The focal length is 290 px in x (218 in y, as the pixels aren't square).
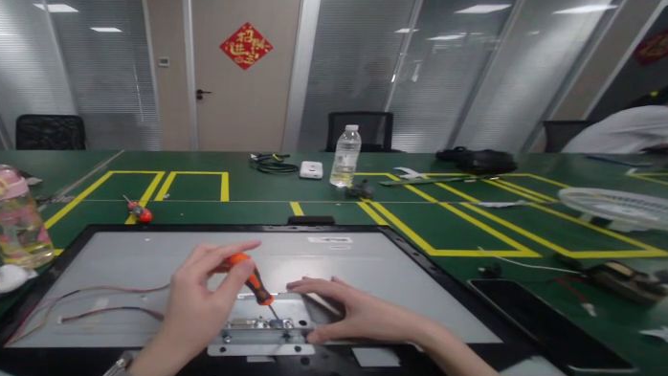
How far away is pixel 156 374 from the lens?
0.191m

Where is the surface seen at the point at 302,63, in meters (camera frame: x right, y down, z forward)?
(-0.313, -1.560, 2.885)

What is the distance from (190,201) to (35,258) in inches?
14.91

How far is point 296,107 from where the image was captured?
3151mm

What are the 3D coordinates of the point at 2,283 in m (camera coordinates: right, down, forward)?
(-0.443, 0.178, 0.272)

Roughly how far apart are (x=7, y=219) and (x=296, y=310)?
434 millimetres

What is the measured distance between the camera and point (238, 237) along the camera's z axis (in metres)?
0.552

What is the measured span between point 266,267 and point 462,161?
3.274 feet

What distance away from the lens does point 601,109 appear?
5440 mm

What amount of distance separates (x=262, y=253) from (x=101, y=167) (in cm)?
80.7

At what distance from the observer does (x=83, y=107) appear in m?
5.264

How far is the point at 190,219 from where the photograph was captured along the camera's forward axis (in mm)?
577

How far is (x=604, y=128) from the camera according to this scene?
2231 millimetres

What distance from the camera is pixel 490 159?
4.184ft

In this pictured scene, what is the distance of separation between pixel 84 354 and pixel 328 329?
0.267 meters

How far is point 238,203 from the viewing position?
0.721m

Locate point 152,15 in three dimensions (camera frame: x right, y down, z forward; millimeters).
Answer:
(-1482, -1974, 2175)
